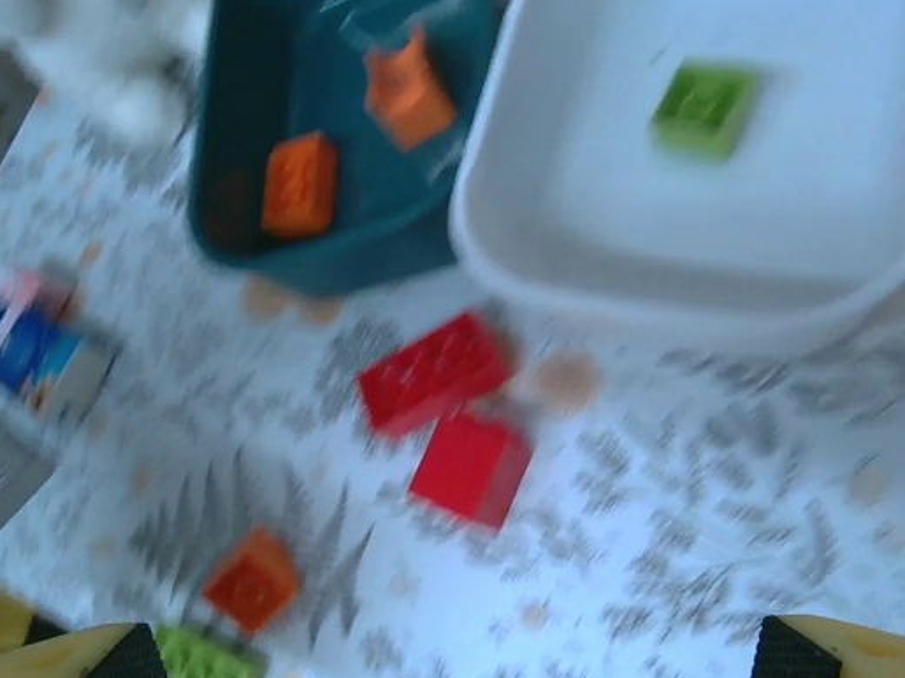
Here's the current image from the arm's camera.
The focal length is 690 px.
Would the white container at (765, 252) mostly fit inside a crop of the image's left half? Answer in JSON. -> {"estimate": "no"}
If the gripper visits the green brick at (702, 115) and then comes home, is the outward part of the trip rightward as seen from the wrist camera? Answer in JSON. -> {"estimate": "yes"}
